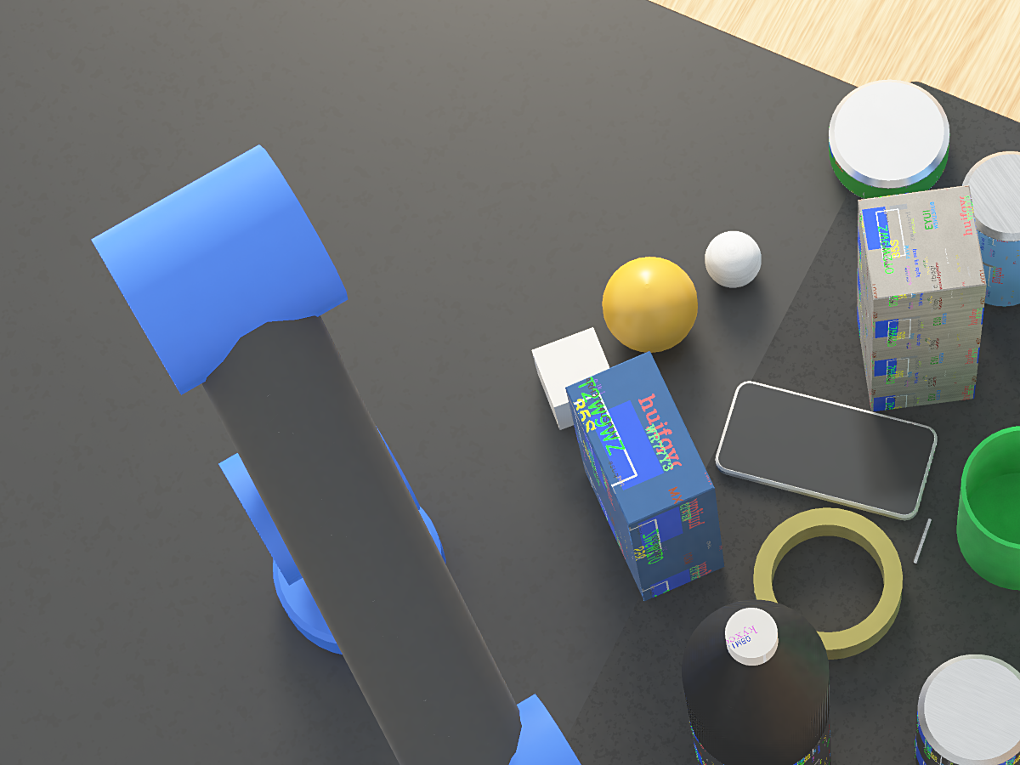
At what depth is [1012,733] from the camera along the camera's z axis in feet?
6.301

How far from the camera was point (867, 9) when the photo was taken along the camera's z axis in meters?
2.956

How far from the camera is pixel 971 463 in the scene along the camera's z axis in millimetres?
2010

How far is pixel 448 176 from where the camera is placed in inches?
87.54

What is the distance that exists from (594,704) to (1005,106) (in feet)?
3.439

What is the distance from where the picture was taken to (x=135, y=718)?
6.889 feet

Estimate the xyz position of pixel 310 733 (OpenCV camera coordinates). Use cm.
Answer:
(-13.6, 23.9, 208.3)

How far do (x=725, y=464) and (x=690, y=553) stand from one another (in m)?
0.097

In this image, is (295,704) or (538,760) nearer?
(538,760)

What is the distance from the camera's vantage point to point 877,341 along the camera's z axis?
2001 mm

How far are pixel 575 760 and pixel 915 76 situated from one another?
147.7 centimetres

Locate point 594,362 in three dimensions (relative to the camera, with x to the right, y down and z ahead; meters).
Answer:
(0.058, -0.014, 2.110)

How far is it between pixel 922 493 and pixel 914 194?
0.241 meters

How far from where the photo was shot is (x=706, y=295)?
216.9 centimetres

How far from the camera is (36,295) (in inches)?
87.52

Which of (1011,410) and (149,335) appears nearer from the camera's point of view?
(149,335)
